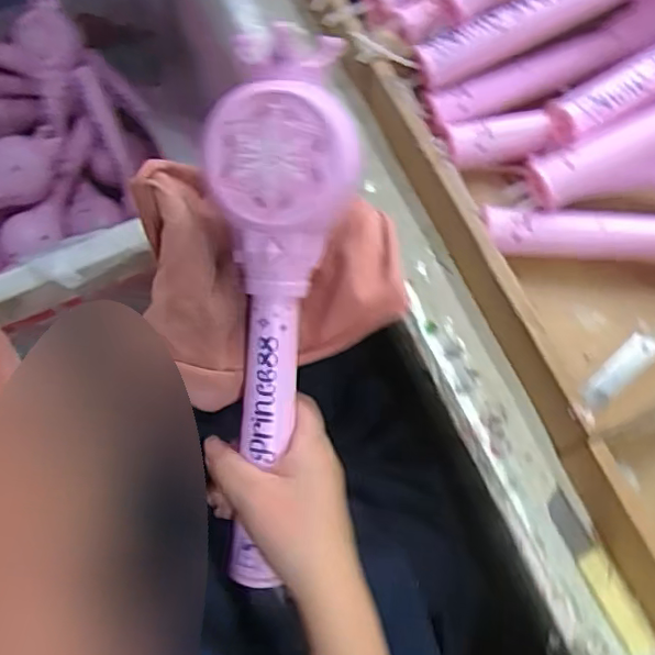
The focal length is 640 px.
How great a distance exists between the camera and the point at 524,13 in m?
0.51

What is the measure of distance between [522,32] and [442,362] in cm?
27.3

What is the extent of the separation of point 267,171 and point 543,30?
325mm

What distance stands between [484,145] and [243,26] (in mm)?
248

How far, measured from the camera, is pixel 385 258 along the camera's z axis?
366 millimetres

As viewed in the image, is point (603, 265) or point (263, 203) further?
point (603, 265)

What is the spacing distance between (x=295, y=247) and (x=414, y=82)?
9.99 inches

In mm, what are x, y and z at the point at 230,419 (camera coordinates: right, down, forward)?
(-60, 57, 399)

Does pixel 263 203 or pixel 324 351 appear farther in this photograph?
pixel 324 351

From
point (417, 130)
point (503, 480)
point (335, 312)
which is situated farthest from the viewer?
point (417, 130)

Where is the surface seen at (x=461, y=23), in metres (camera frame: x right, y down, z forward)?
(0.106, -0.241, 0.509)

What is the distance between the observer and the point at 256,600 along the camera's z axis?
389 mm

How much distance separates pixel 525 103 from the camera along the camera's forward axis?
0.54 m

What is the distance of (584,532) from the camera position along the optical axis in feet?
1.44

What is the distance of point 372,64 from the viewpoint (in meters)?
0.52

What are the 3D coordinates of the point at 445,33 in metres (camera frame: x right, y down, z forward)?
(0.094, -0.233, 0.509)

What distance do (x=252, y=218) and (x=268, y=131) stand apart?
0.04m

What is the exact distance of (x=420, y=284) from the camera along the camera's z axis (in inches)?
19.91

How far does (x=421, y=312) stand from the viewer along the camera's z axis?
1.636 feet

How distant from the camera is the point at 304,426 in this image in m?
0.38

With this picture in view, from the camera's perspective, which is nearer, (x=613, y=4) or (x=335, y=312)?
(x=335, y=312)

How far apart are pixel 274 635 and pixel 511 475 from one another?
0.635 ft

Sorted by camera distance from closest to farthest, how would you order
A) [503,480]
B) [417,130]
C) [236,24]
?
[503,480], [417,130], [236,24]
